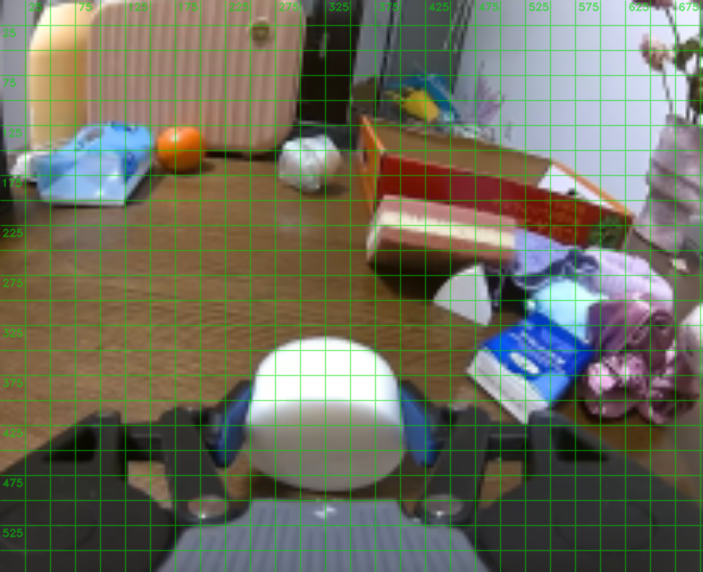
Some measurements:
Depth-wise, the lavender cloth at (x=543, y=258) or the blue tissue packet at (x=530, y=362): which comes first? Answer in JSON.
{"value": "blue tissue packet"}
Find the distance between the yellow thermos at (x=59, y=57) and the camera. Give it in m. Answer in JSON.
{"value_m": 0.401}
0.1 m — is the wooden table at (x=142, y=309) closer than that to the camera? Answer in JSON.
{"value": false}
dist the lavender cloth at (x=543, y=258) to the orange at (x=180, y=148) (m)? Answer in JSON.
{"value_m": 0.398}
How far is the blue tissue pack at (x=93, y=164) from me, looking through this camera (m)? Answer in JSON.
{"value_m": 0.314}
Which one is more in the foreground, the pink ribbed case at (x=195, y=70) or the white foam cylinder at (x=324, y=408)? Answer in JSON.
{"value": "white foam cylinder"}
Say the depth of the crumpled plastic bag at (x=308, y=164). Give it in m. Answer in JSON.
{"value_m": 0.409}
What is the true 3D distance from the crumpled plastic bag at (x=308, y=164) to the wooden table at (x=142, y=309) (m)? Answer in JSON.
{"value_m": 0.246}
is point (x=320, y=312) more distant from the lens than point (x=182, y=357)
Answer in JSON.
{"value": true}
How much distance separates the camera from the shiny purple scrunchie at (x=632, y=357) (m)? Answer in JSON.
{"value_m": 0.197}
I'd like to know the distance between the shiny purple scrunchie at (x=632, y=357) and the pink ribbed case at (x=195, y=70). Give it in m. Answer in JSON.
{"value_m": 0.542}
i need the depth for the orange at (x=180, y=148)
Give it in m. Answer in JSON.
{"value_m": 0.421}
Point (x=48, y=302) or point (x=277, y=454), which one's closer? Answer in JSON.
{"value": "point (x=277, y=454)"}
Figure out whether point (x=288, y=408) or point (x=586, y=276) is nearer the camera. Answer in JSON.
{"value": "point (x=288, y=408)"}
